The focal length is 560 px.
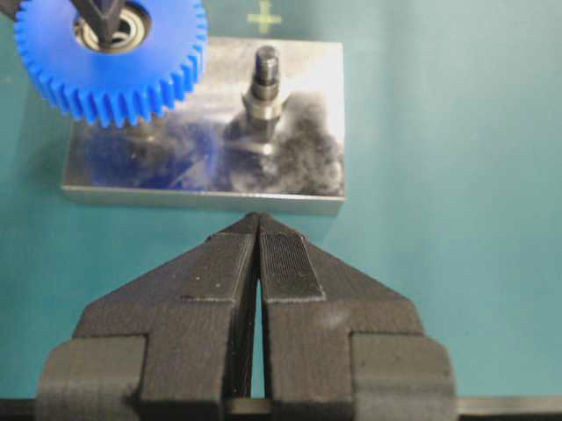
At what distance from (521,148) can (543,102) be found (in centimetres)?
3.7

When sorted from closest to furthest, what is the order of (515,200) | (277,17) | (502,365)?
(502,365) < (515,200) < (277,17)

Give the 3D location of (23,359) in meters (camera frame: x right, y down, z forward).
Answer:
(-0.124, 0.076, 0.278)

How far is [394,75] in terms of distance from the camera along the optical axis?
1.125 ft

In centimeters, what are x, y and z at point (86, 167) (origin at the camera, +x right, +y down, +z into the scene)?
(-9.6, -2.0, 29.1)

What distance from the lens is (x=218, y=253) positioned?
0.374ft

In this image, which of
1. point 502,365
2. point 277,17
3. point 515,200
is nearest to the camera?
point 502,365

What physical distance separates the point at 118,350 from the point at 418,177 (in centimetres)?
26.9

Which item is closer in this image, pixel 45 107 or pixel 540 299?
pixel 540 299

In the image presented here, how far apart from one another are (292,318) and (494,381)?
0.793 feet

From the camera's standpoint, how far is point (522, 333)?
0.291 m

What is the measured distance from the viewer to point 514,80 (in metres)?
0.345

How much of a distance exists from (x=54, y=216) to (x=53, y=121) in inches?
2.32

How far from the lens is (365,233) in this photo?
0.307m

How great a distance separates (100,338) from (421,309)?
0.796 ft

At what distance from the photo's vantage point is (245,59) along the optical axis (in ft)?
1.042

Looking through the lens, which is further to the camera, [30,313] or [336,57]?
[336,57]

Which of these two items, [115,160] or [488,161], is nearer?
[115,160]

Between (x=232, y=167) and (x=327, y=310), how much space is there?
21.7 centimetres

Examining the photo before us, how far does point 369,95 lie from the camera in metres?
0.337

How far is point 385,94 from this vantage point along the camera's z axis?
1.109ft

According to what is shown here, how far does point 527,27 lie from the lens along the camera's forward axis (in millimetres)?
359

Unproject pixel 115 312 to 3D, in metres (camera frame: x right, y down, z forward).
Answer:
(-0.023, 0.016, 0.082)
